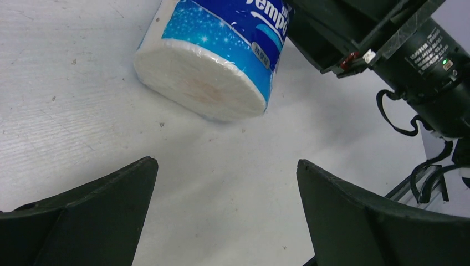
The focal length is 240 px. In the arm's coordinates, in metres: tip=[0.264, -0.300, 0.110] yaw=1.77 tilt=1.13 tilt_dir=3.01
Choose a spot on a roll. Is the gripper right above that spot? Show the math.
Roll: at (210, 61)
Where the gripper would land: (171, 165)
Offset right in the picture ≈ -0.013 m (measured in the arm's xy plane; from this camera angle, the point appears right of the landing spot)
Offset up in the picture ≈ 0.063 m
Picture right, in the arm's axes = (cos(yaw), sin(yaw)) = (cos(1.77), sin(1.77)) = (-0.198, 0.980)
Picture up, in the arm's axes = (-sin(yaw), cos(yaw)) = (-0.980, -0.198)
Move = offset right · picture right + offset up · picture up = -0.013 · (-0.198, 0.980) + 0.063 · (-0.980, -0.198) = (-0.059, -0.025) m
Target = tip + move = (0.264, -0.300) + (-0.059, -0.025) = (0.205, -0.325) m
Length of the move = √((-0.059)² + (-0.025)²) = 0.064 m
Lined up (within 0.02 m)? 0.064 ≥ 0.02, so no
